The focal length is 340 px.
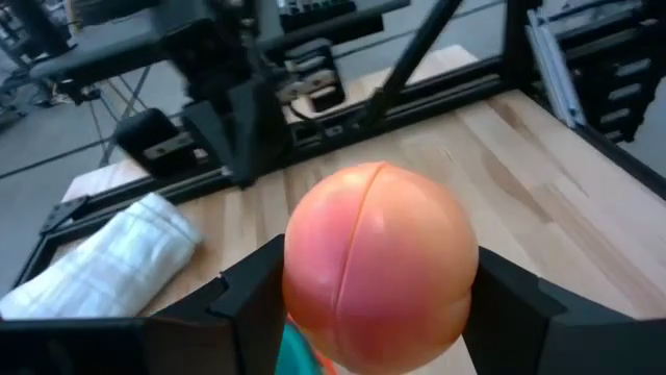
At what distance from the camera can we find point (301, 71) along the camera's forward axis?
0.890 feet

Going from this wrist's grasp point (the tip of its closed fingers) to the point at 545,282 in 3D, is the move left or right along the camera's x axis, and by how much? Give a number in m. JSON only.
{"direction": "right", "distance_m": 0.035}

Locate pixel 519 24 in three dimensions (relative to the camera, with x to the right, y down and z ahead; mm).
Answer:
(241, -219, 438)

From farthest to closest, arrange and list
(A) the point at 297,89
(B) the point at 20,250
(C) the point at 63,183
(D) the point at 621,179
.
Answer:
(C) the point at 63,183
(B) the point at 20,250
(D) the point at 621,179
(A) the point at 297,89

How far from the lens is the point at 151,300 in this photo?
390mm

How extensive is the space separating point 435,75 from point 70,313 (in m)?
0.569

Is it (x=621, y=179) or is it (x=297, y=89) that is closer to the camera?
(x=297, y=89)

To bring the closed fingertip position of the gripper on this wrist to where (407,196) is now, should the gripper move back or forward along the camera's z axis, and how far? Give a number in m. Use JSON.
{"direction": "back", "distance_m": 0.030}

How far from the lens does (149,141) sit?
0.859 feet

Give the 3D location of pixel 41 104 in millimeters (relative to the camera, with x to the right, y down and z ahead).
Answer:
(-3066, -900, 3464)

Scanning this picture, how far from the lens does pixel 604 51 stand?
48.2 cm

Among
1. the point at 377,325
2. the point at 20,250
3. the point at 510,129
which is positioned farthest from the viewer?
the point at 20,250

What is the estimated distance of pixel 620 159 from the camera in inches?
14.51

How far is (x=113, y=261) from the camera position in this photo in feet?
1.226

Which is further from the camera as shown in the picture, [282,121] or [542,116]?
[542,116]

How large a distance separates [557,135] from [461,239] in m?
0.433

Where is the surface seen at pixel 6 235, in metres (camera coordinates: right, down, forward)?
(-2.028, 0.275, 2.056)

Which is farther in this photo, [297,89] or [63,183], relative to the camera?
[63,183]

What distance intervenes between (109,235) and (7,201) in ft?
9.303

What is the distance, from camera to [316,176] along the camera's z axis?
1.571 feet

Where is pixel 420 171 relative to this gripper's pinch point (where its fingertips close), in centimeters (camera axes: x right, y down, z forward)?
(10.0, -4.5, 32.8)

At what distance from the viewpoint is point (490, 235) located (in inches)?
13.62

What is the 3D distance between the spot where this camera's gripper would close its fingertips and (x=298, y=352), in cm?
14.3

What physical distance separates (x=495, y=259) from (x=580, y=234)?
0.307 meters

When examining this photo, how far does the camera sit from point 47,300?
0.352 meters

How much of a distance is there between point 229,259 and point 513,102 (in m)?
0.451

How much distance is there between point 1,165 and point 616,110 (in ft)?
12.776
